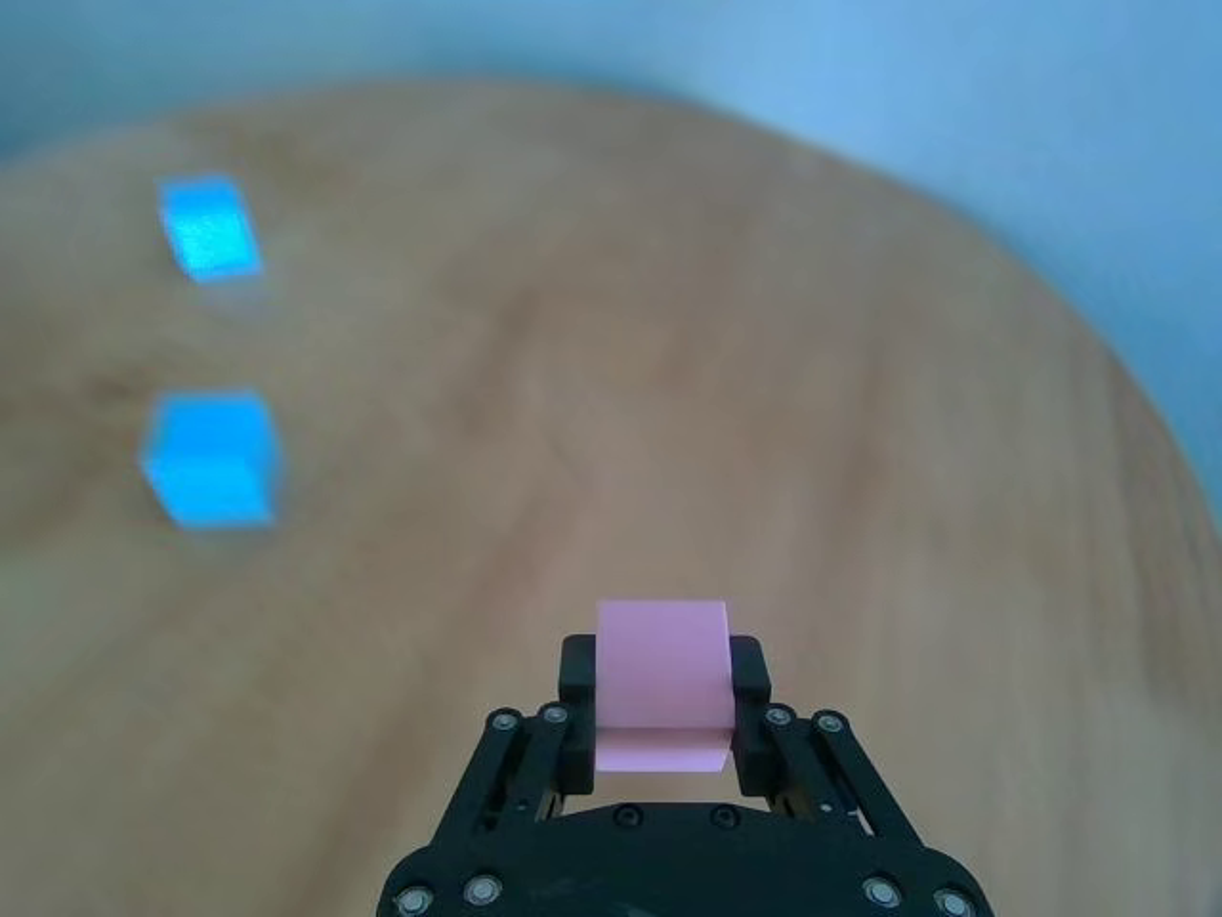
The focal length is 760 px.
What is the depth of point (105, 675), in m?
0.22
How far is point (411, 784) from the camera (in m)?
0.20
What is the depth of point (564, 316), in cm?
35.1
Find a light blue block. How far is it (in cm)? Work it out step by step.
Pixel: (210, 453)
Opposite edges: (210, 392), (210, 526)
Size in pixels = 526 − 392 = 134 px
Physical size ≈ 4.5 cm
Distance from the camera = focal length × physical size / size in pixels = 760 × 4.5 / 134 = 25.5 cm
